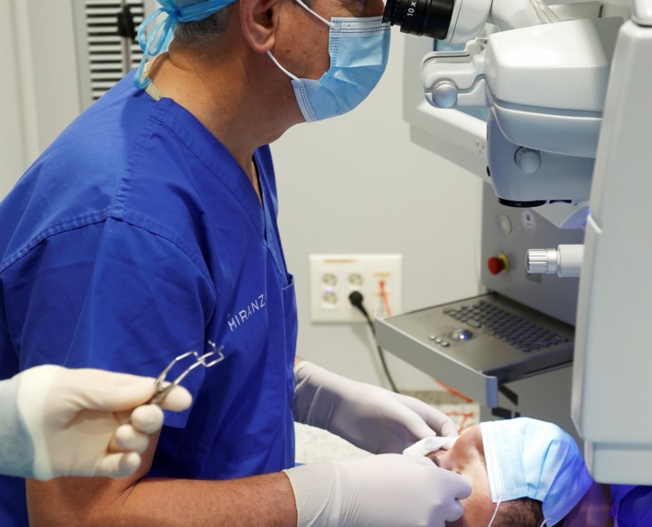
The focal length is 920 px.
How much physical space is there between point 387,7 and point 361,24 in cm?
14

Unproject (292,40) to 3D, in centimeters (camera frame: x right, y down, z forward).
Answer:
(-4, -28, 114)

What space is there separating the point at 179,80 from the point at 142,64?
66mm

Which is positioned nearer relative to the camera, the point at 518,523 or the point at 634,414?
the point at 634,414

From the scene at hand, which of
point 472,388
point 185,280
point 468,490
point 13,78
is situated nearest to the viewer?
point 185,280

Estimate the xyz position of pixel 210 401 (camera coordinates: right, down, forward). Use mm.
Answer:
(-139, 166, 1113)

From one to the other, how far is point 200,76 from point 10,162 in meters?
1.20

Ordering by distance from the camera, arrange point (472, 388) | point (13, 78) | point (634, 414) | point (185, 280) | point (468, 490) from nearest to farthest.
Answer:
point (634, 414) → point (185, 280) → point (468, 490) → point (472, 388) → point (13, 78)

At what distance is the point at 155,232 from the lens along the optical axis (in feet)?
3.26

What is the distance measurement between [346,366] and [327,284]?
0.77ft

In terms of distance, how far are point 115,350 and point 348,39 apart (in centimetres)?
49

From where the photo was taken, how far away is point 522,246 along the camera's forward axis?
1.79 metres

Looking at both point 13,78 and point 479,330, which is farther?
point 13,78

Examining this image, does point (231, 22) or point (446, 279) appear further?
point (446, 279)

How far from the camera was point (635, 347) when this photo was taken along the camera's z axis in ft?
2.30

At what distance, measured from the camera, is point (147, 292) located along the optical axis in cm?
97

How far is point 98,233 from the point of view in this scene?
0.97m

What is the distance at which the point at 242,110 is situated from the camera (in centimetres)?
117

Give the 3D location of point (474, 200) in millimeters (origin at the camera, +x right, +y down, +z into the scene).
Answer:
(371, -159, 2313)

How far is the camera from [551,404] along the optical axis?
1778 millimetres

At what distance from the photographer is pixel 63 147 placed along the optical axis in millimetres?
1067

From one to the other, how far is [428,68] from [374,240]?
1.40 m

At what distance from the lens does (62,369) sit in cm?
68
